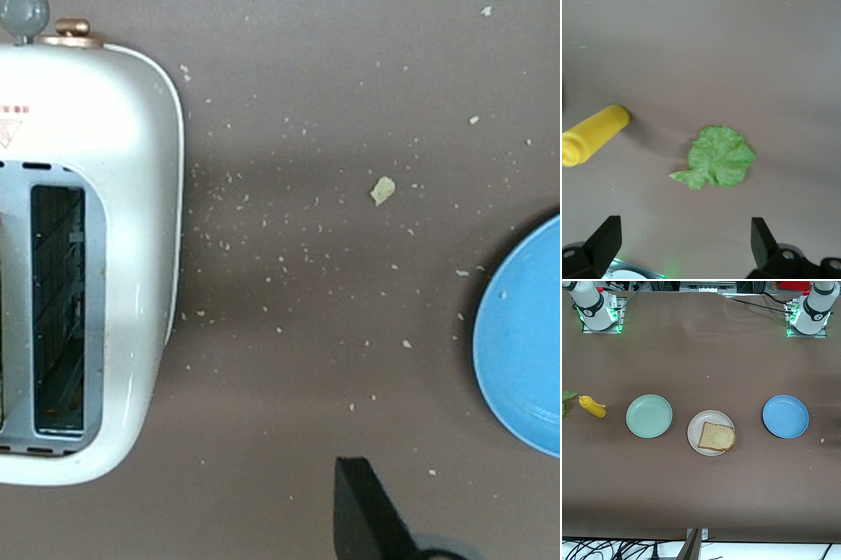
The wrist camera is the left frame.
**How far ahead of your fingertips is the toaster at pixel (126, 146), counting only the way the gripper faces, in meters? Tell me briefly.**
About 0.139 metres.

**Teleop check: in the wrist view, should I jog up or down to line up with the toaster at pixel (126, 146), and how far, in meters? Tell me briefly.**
Just 0.084 metres up.

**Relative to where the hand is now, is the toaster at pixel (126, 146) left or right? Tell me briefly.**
Easy: left.

